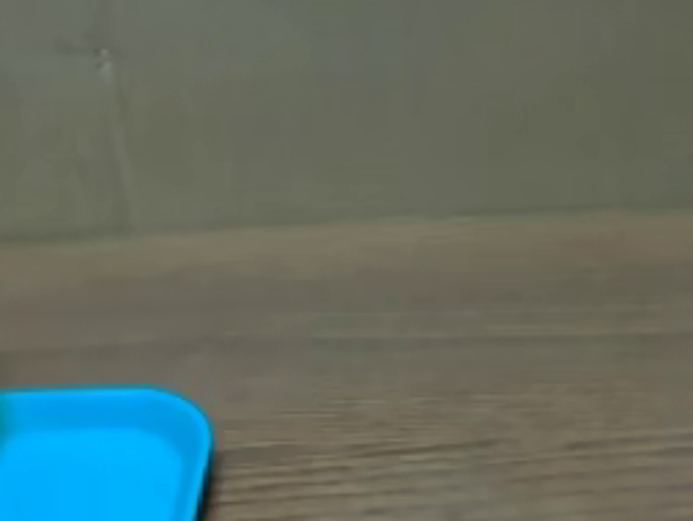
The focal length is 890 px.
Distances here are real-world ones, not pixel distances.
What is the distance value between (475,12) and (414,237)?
5.89 inches

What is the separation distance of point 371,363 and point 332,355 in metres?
0.02

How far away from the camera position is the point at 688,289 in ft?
1.67

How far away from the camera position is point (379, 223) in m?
0.62

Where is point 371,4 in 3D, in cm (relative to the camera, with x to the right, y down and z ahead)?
(1.5, -16.5, 57.3)

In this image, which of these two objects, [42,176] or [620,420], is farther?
[42,176]

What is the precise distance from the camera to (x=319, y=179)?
2.049ft

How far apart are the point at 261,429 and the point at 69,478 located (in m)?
0.09

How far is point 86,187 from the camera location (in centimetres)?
63.1

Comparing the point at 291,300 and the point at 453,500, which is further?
the point at 291,300

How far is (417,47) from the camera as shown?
58.4cm

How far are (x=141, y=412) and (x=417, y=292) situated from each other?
18.5 cm

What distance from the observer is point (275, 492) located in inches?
14.78

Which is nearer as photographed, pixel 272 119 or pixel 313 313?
pixel 313 313

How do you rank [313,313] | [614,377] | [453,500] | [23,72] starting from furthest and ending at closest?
[23,72] > [313,313] > [614,377] > [453,500]

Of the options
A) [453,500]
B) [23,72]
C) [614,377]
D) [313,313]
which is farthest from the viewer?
[23,72]

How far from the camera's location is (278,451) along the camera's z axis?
1.312 feet

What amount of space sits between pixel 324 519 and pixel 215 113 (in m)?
0.33

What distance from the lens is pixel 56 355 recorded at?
0.48 metres

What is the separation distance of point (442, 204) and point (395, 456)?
10.77 inches

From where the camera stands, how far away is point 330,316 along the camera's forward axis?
0.51m

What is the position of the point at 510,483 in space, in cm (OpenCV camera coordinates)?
(6.8, 9.2, 37.2)

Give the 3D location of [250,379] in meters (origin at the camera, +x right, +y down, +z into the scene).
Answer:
(-0.049, 0.061, 0.451)
